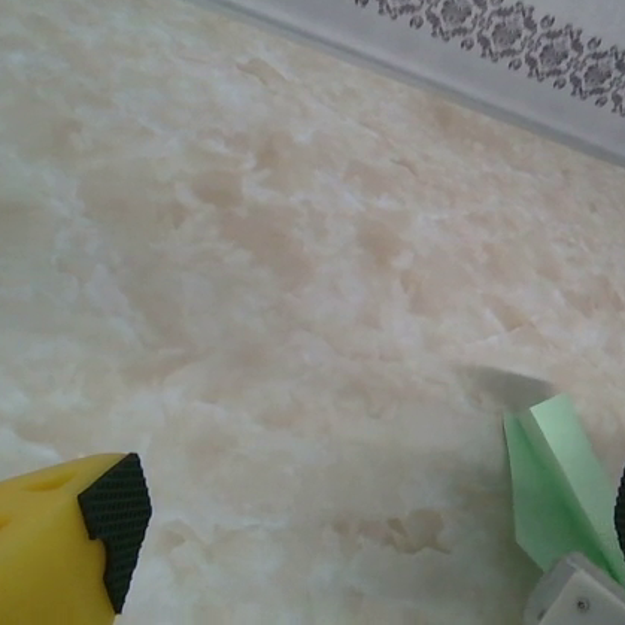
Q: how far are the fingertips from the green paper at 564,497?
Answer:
About 13.2 inches
